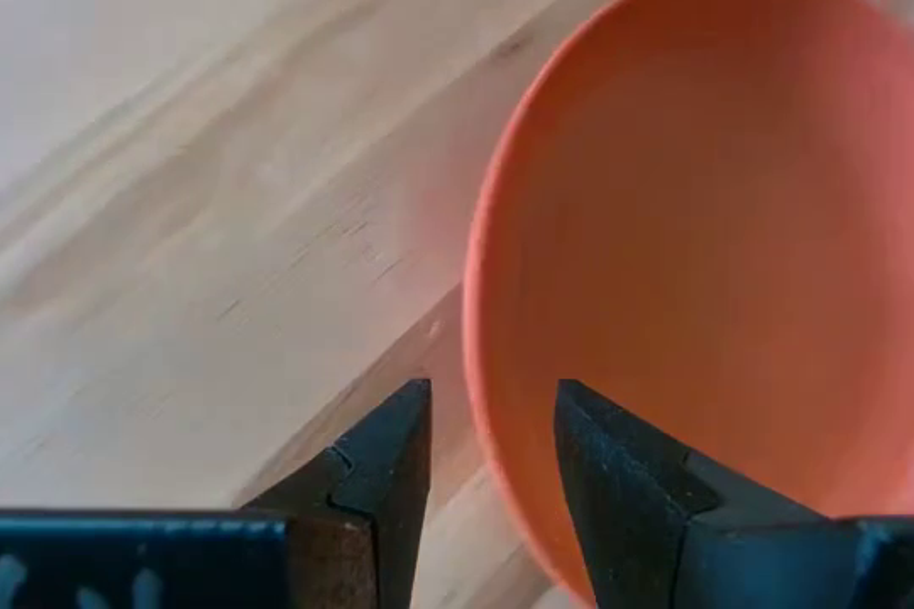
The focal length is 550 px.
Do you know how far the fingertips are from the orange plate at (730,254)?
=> Roughly 11.6 cm.
